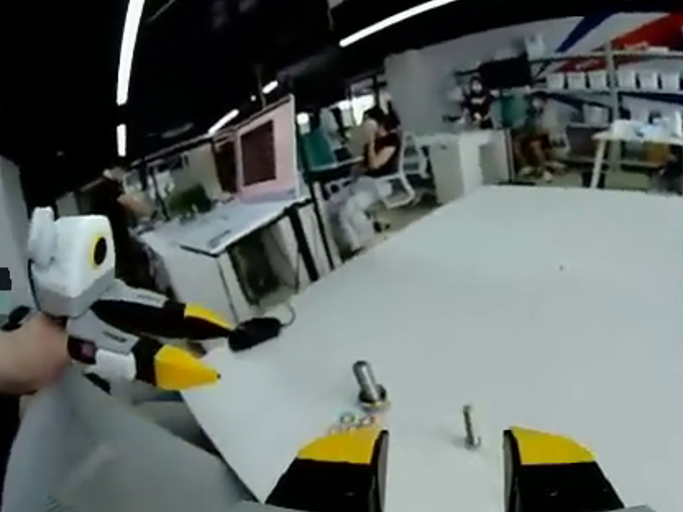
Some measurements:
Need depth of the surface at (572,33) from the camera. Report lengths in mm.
3640

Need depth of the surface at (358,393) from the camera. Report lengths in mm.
421

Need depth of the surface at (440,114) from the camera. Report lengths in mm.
5663

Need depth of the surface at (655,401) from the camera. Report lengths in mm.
226

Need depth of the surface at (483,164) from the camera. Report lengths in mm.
3640

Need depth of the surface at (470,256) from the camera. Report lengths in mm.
695

